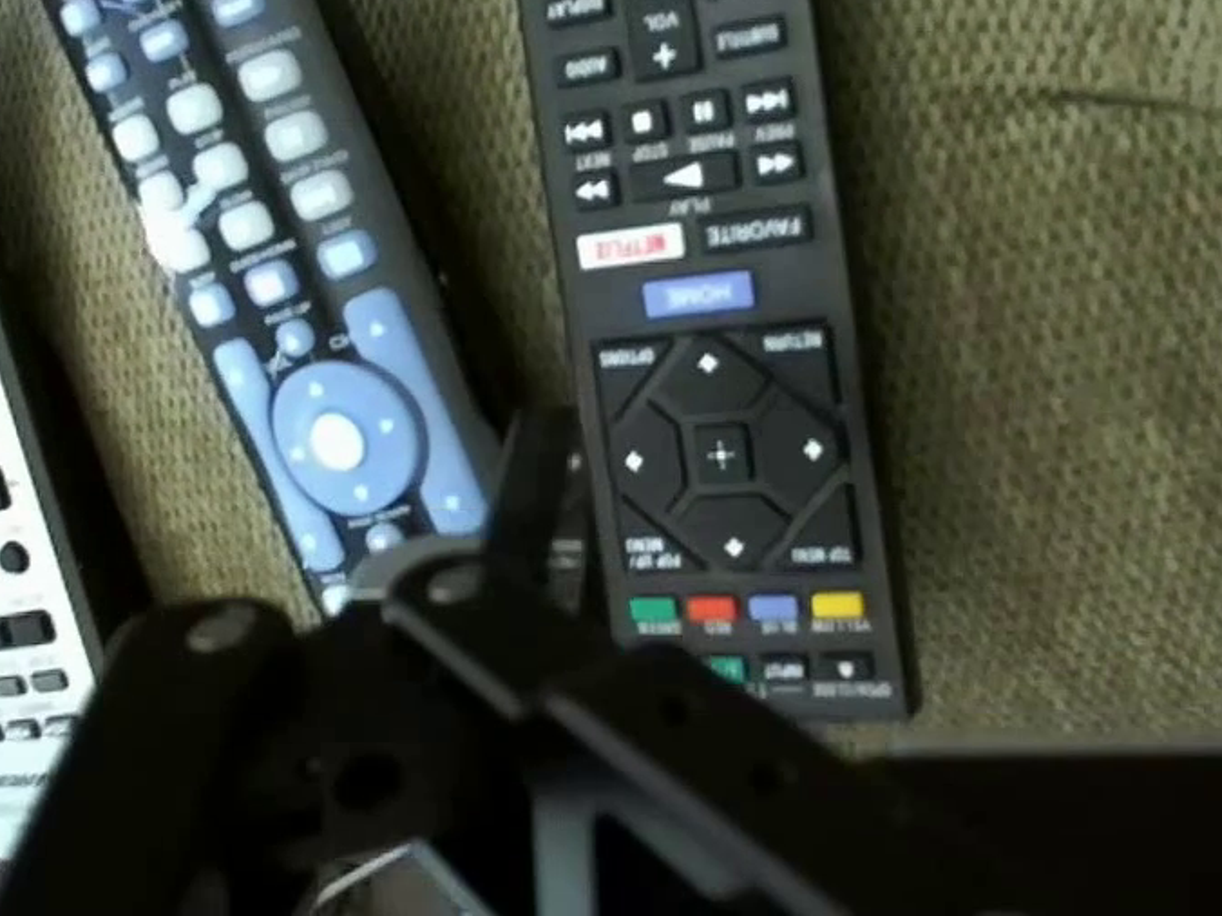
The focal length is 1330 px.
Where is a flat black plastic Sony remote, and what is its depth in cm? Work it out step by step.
Location: (712, 292)
Endpoints: (564, 294), (844, 255)
Span in pixels = sqrt((844 - 564)**2 + (294 - 255)**2) = 283 px
Real span ~ 3.8 cm
Depth = focal length * real span / span in pixels = 1330 * 3.8 / 283 = 17.9 cm
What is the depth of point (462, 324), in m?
0.188
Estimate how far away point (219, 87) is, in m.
0.183
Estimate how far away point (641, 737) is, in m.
0.088
